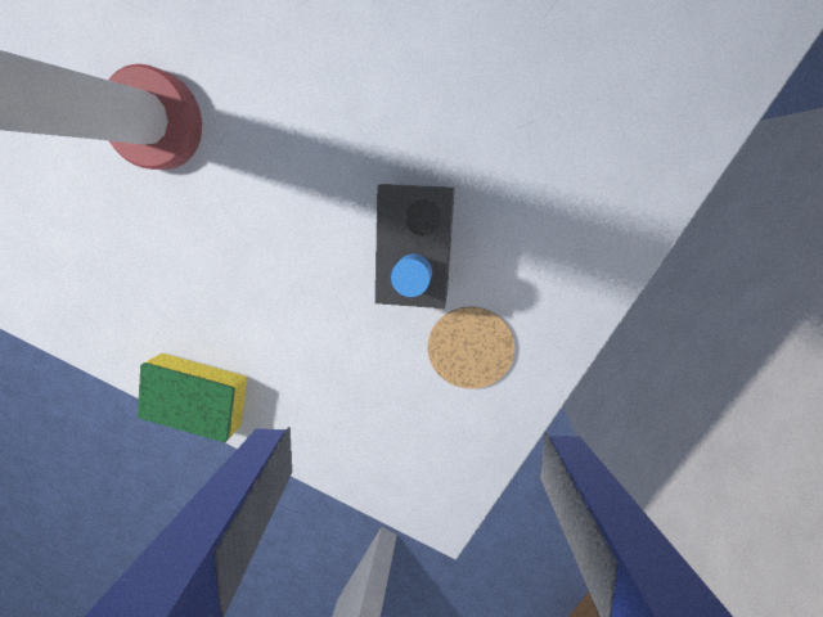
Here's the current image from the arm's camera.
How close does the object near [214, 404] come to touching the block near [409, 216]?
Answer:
about 18 centimeters
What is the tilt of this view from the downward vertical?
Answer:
about 17°
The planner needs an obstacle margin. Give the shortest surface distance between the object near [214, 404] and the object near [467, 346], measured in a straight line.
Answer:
about 20 centimeters
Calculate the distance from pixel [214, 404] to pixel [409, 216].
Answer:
about 28 centimeters
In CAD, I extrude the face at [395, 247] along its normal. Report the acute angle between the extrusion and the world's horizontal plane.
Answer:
about 90°
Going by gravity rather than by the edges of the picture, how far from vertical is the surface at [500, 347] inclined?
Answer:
about 90°
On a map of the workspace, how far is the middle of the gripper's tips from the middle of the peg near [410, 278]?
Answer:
about 3 centimeters
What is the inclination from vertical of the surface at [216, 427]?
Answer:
about 90°
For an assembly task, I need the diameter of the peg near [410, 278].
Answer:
about 3 centimeters
